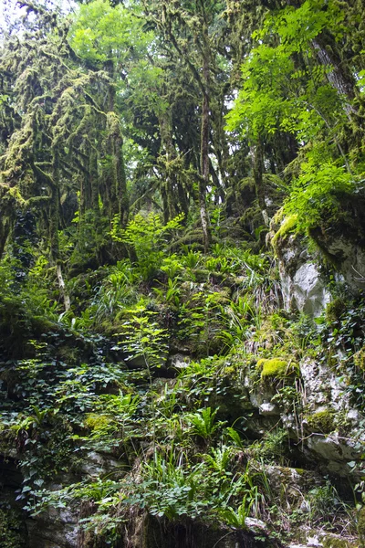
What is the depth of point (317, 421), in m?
4.027
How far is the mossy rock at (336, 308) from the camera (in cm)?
439.1
